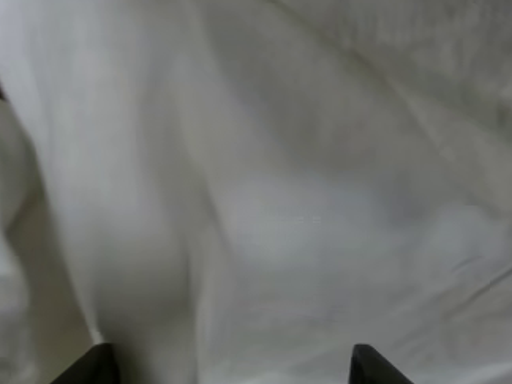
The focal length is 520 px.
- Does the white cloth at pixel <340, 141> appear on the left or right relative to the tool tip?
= right
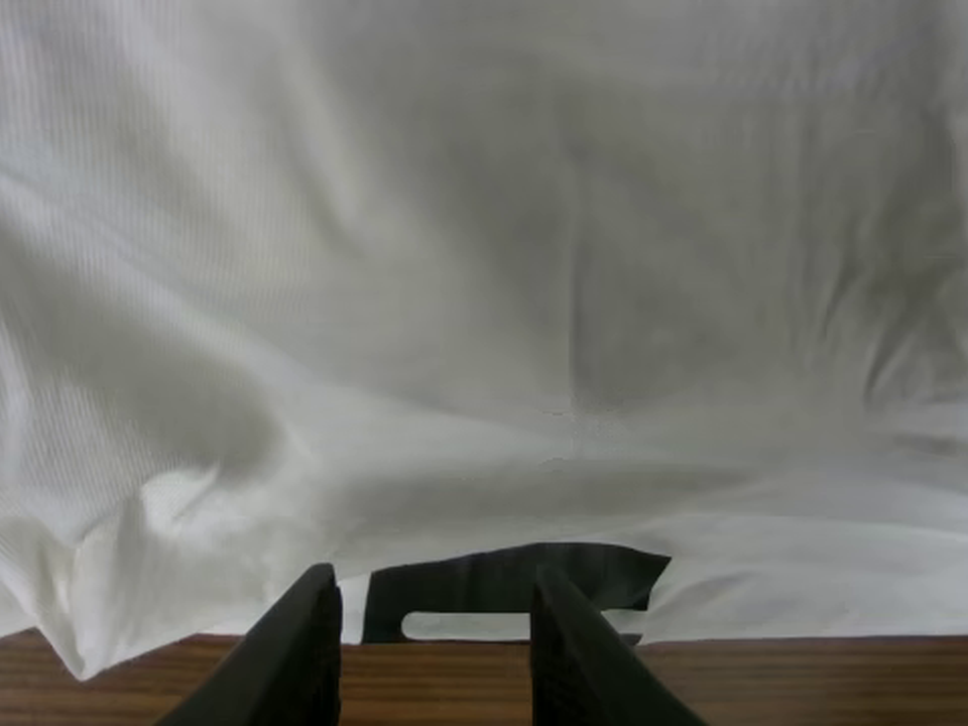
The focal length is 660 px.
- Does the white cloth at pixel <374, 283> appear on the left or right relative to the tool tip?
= left
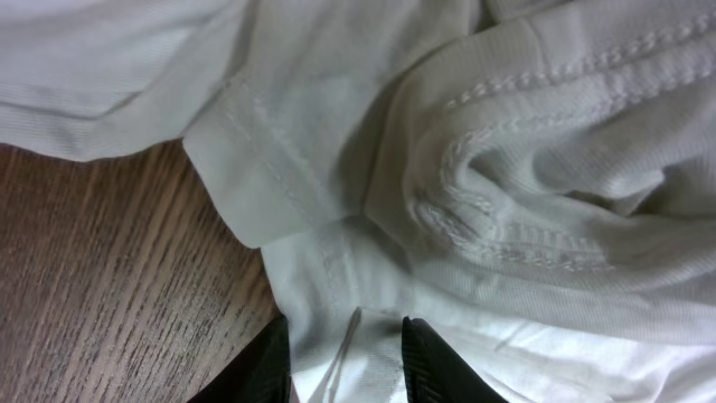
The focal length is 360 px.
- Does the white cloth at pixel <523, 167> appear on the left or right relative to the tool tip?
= right
